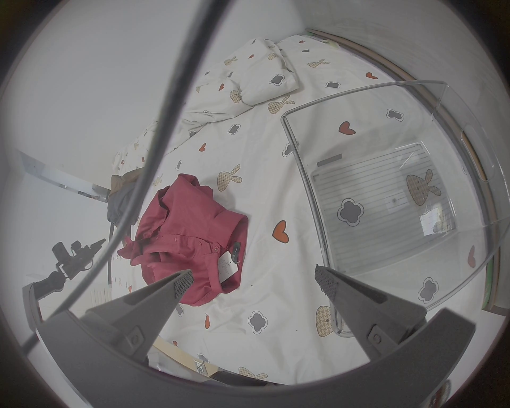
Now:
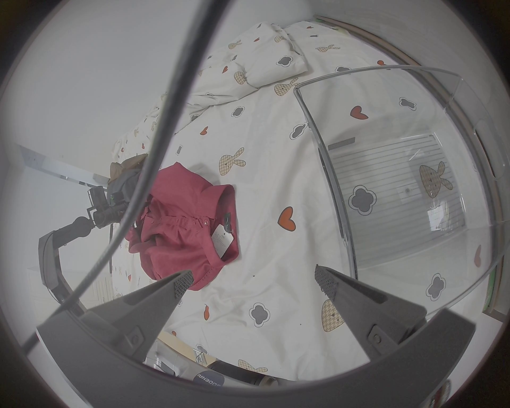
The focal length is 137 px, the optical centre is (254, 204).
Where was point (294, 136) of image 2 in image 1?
[286, 154]
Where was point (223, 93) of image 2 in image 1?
[220, 111]
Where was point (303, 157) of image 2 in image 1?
[294, 174]
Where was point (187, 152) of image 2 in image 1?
[187, 168]
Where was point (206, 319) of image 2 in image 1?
[207, 327]
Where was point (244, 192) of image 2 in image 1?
[241, 207]
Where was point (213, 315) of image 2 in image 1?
[213, 324]
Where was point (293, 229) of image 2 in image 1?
[286, 241]
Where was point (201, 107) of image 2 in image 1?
[199, 124]
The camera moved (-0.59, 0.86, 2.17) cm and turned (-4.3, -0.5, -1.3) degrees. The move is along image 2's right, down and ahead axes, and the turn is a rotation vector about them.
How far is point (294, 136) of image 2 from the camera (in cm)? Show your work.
Same point in image 1: (286, 154)
Lens distortion: too large to triangulate
Depth by eye ≈ 26.8 cm
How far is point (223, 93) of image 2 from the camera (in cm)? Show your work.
Same point in image 1: (220, 111)
Lens distortion: too large to triangulate
Depth by eye ≈ 37.3 cm
